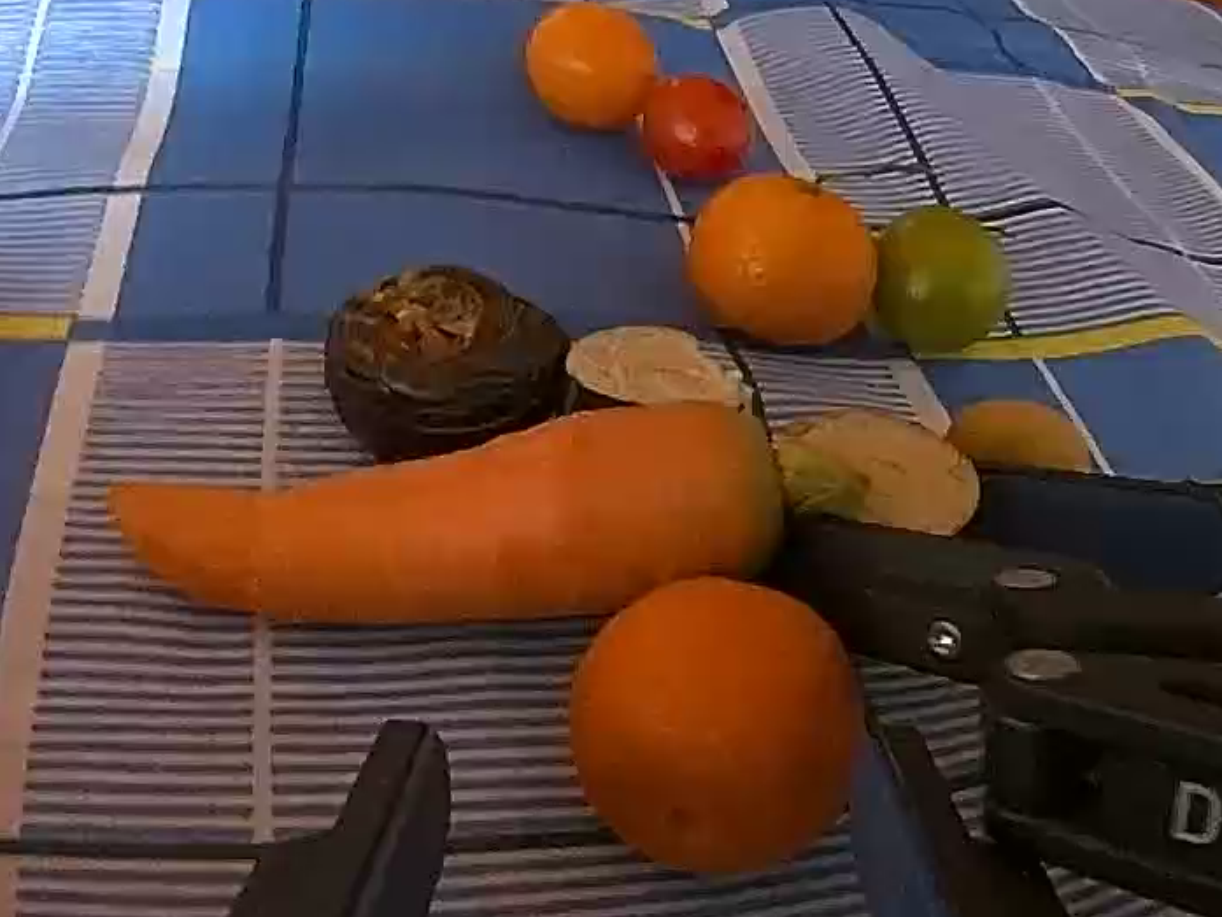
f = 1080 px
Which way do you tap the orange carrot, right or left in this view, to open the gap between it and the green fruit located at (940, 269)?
left
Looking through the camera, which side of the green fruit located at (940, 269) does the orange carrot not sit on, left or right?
right
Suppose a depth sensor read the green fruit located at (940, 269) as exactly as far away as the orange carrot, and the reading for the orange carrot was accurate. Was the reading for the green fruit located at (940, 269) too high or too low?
too low
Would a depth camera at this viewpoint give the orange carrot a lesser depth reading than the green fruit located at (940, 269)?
yes
